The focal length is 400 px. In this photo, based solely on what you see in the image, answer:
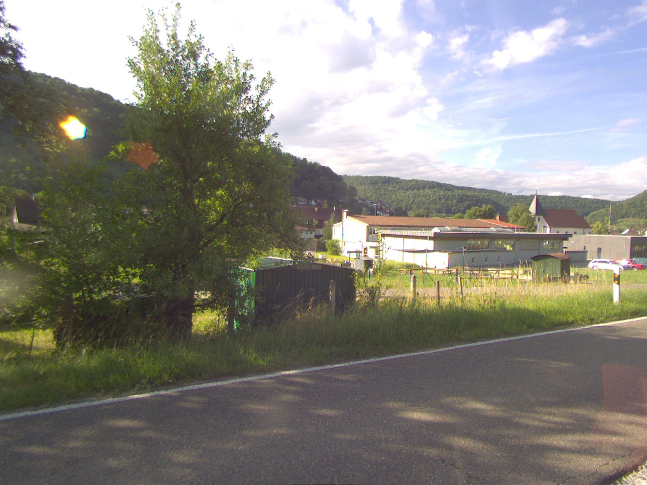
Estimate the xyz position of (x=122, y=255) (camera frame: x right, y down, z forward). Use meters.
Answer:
(-2.66, 0.16, 5.28)

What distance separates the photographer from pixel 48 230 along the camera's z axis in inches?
245

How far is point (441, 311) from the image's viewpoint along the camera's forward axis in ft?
22.6

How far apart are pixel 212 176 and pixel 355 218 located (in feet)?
229

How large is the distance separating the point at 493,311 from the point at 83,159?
7442mm

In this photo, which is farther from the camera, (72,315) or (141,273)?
(72,315)

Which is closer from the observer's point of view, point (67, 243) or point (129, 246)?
point (129, 246)

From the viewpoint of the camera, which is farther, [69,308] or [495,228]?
[495,228]

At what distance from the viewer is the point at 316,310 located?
7476 mm

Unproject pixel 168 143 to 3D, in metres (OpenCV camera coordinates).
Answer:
(-2.60, -1.60, 6.72)

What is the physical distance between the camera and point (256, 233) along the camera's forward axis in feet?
20.0

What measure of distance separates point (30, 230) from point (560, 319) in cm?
999

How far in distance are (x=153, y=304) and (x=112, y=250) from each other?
0.95 meters

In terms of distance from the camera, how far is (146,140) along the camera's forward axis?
20.3ft

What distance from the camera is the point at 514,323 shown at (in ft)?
23.6

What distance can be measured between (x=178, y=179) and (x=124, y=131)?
1.10 meters

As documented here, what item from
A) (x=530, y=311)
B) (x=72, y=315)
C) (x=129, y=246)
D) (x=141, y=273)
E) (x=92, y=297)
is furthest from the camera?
(x=530, y=311)

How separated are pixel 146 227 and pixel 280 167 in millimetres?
2451

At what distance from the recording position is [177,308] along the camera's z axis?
8089 millimetres

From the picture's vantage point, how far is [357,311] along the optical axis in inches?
307

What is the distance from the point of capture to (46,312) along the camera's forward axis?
589 cm

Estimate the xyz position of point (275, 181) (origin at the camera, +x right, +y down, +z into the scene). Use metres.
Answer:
(-0.92, -1.12, 7.67)

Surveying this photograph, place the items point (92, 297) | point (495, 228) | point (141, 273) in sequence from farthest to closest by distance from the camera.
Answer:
point (495, 228), point (92, 297), point (141, 273)
